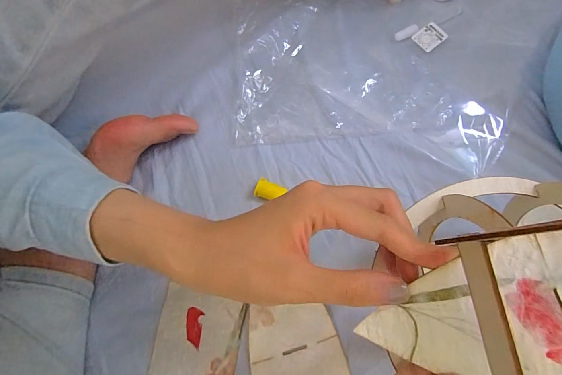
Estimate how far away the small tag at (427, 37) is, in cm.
40.3
